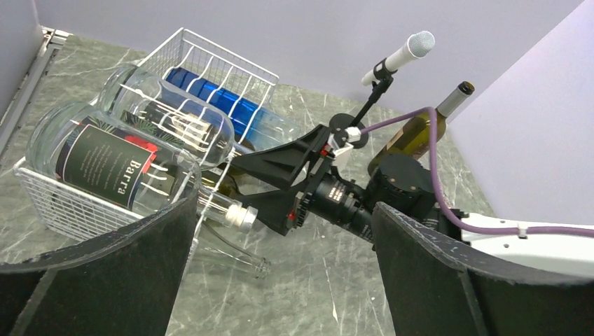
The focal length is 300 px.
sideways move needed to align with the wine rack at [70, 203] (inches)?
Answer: 9.8 to the left
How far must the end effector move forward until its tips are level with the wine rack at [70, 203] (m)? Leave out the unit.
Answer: 0.099
